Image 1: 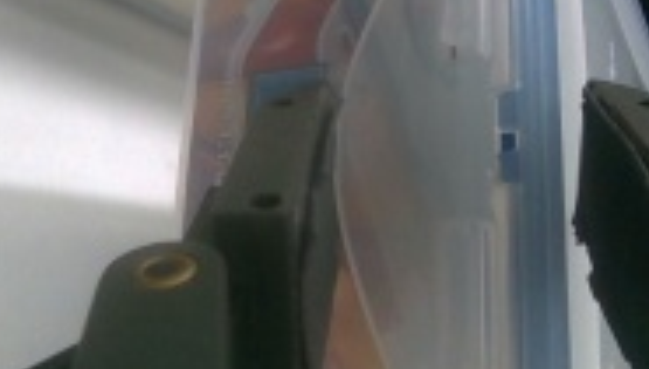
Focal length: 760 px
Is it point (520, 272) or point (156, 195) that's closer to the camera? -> Point (520, 272)
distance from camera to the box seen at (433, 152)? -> 0.106m
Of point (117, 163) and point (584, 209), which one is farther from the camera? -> Point (117, 163)
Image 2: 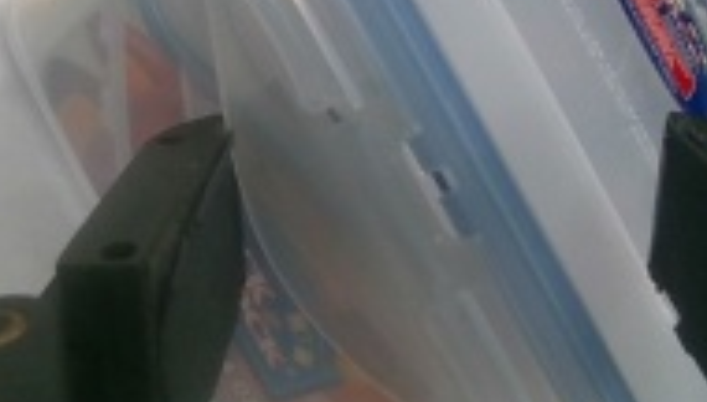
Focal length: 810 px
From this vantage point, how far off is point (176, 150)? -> 0.085m
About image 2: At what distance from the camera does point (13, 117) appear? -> 0.128m
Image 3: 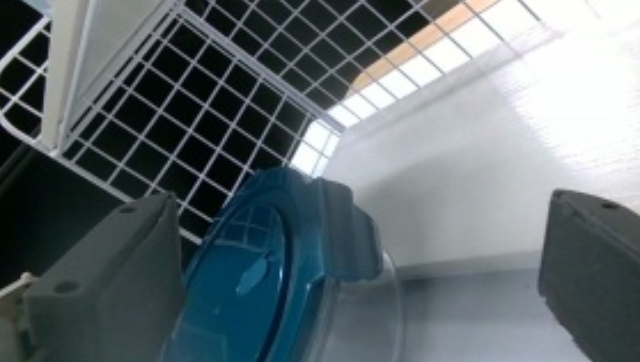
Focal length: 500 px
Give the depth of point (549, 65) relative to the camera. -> 0.241m
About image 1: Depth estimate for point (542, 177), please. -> 0.097m
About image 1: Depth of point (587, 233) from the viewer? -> 0.098m
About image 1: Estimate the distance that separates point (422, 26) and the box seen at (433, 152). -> 0.021m
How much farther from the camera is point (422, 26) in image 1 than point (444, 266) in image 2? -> 0.025m
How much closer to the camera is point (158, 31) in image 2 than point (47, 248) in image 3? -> 1.099m
